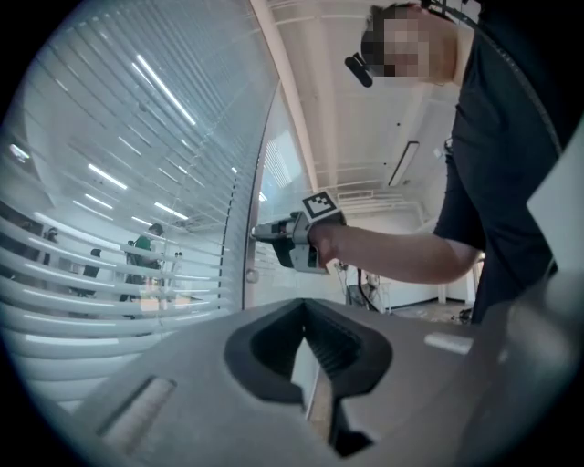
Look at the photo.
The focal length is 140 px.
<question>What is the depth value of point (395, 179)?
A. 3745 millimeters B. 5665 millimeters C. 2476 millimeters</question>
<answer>C</answer>
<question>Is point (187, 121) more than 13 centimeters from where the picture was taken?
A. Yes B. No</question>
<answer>A</answer>
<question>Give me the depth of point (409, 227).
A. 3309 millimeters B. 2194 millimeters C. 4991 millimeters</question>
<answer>A</answer>
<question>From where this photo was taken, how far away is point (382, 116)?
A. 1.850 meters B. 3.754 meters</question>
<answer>A</answer>
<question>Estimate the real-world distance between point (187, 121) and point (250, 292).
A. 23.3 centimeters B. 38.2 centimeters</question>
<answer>B</answer>
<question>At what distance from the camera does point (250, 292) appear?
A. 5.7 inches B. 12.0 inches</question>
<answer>B</answer>
